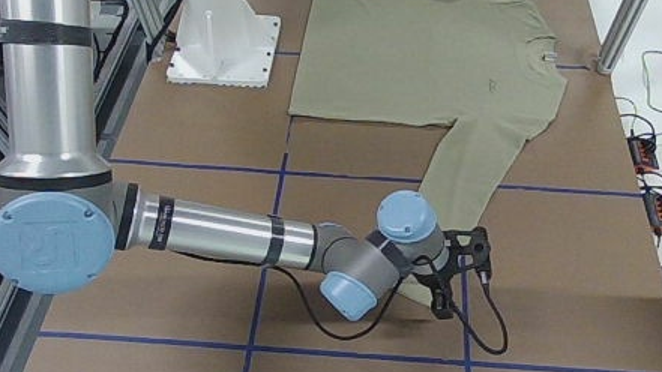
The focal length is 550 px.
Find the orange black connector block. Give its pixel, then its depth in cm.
(644, 155), 137.5 cm
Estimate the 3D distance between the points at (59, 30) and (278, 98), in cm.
83.5
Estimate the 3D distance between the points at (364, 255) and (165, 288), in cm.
51.2
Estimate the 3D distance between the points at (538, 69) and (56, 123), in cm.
119.3
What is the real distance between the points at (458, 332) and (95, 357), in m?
0.669
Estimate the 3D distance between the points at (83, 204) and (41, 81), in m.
0.132
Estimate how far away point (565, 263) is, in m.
1.123
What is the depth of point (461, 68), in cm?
145.4
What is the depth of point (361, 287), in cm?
75.6
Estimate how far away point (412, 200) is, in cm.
76.2
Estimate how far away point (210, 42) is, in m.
1.368
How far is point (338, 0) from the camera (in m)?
1.617
